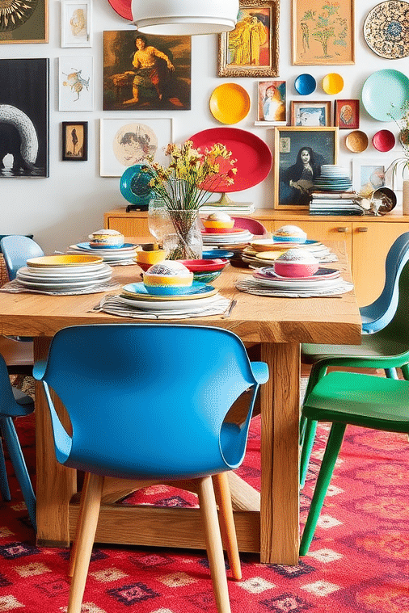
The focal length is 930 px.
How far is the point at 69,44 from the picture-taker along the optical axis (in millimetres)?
5240

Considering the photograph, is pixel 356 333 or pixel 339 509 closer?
pixel 356 333

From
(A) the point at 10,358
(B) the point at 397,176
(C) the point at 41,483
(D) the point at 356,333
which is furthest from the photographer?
(B) the point at 397,176

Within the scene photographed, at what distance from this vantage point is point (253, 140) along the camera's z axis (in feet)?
17.1

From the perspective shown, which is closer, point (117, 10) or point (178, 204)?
point (178, 204)

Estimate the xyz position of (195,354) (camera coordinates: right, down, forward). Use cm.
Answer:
(-2, 10, 198)

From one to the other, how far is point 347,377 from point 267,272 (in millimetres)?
486

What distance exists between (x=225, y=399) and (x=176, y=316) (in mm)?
381

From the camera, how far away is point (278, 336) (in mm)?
2316

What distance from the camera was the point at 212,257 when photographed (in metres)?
3.34

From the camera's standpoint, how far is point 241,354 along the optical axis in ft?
6.59

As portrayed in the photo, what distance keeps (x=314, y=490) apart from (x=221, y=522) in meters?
0.52

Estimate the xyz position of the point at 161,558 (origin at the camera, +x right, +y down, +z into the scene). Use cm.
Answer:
(-13, 72, 274)

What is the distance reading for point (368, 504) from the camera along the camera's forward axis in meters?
3.17

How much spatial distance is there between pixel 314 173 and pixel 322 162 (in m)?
0.07

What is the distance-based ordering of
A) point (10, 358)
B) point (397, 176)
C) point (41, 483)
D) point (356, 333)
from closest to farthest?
1. point (356, 333)
2. point (41, 483)
3. point (10, 358)
4. point (397, 176)

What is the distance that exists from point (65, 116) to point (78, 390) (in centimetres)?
355

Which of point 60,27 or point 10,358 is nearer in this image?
point 10,358

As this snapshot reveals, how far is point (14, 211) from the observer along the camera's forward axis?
215 inches

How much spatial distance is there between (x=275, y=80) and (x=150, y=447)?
11.4 ft

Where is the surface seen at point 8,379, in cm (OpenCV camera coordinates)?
(-56, 21, 268)

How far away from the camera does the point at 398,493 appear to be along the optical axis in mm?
3276

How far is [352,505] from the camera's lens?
315 centimetres
